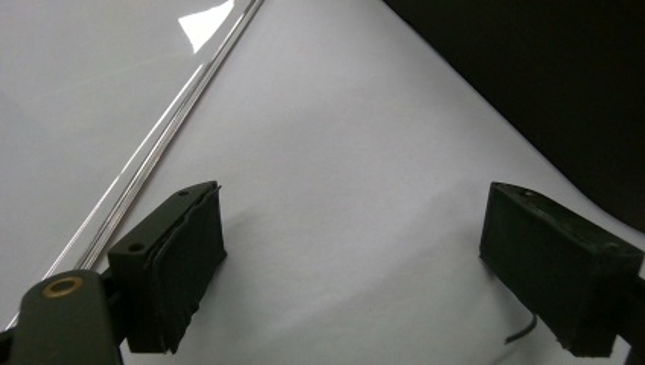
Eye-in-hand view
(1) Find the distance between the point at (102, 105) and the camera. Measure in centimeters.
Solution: 13.0
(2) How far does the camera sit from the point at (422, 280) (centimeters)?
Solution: 9.8
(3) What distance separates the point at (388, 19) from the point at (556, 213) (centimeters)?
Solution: 11.9
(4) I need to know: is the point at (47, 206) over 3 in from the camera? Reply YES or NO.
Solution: YES
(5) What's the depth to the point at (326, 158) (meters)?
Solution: 0.118
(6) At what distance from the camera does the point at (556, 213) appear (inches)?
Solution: 2.8
